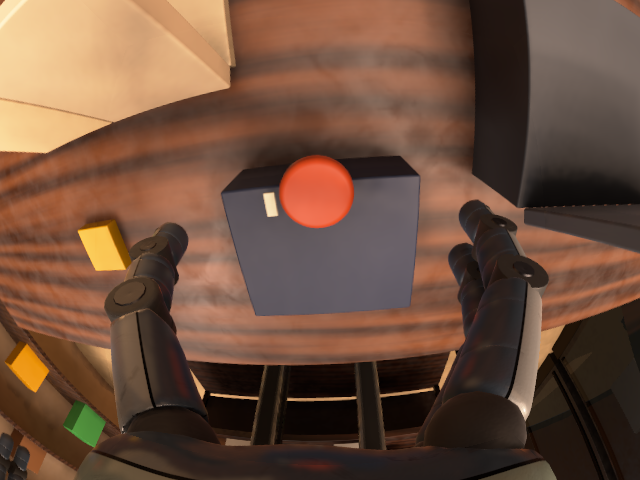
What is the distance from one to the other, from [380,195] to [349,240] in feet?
0.133

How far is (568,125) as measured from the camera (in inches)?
5.30

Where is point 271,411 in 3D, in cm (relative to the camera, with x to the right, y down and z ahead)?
(-16.6, 58.6, 84.8)

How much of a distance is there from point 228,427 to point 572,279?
6.235ft

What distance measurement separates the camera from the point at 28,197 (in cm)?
25.6

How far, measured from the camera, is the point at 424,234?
271 millimetres

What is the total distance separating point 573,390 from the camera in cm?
131.4

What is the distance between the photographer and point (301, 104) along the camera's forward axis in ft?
0.706

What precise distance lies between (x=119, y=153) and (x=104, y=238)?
0.101 m

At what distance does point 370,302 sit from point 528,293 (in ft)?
0.605

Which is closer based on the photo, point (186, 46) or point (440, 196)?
point (186, 46)

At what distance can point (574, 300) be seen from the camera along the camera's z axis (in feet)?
1.047

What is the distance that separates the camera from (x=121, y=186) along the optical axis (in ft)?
0.826

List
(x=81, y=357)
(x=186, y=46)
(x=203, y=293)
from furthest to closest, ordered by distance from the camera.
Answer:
1. (x=81, y=357)
2. (x=203, y=293)
3. (x=186, y=46)

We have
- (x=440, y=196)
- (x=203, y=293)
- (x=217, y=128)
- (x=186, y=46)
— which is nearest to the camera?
(x=186, y=46)

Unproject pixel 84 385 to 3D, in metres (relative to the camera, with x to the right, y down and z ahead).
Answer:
(-2.194, 1.356, 1.780)

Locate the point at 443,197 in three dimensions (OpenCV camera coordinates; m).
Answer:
(0.116, -0.040, 0.251)

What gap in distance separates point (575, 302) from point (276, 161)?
484 millimetres

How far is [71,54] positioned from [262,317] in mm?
317

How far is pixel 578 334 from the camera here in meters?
1.342

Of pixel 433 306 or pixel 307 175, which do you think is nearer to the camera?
pixel 307 175

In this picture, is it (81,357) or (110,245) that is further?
(81,357)

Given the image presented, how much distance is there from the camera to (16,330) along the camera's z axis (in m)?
1.051
